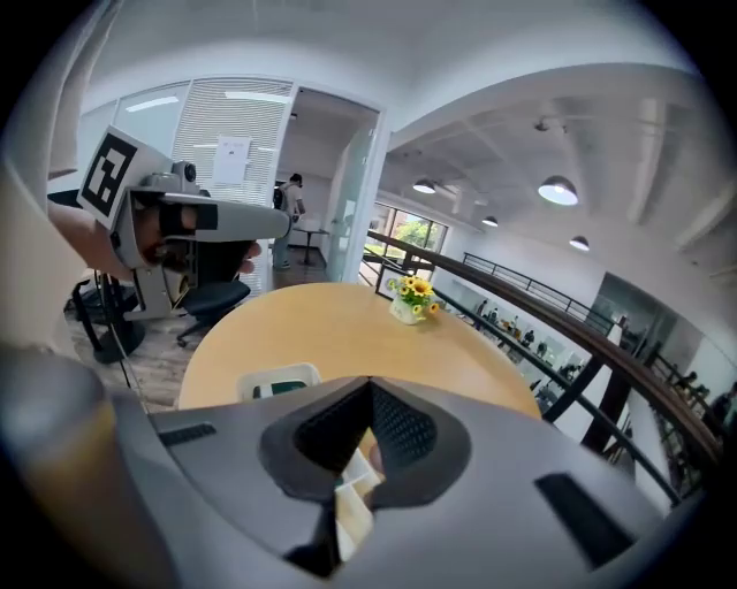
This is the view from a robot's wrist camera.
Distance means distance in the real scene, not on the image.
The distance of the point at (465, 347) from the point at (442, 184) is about 4.33 m.
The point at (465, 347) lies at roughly 0.55 m from the camera.
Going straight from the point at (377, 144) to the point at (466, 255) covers 5.72 m.
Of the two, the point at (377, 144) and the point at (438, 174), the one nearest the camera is the point at (377, 144).
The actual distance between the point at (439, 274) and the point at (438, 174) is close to 3.08 m.
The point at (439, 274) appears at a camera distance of 5.59 m.
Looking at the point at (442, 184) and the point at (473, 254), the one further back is the point at (473, 254).
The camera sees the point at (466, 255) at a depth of 5.87 m.
